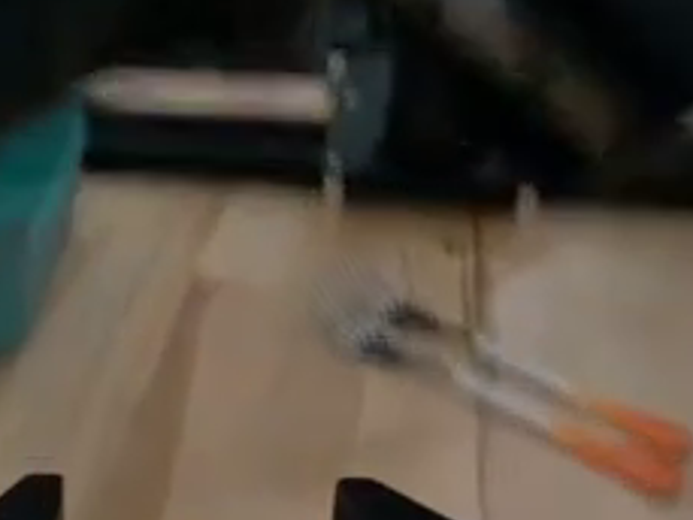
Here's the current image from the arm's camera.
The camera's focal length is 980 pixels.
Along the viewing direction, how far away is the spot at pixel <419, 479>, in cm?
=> 38.2 centimeters.
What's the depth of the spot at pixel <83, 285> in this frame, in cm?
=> 49.0 centimeters.
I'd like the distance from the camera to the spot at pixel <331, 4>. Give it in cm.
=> 15.7 centimeters.
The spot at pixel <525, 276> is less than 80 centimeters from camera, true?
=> Yes.
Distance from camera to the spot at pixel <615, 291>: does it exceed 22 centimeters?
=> Yes.
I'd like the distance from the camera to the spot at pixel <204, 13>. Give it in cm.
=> 15.9 centimeters.
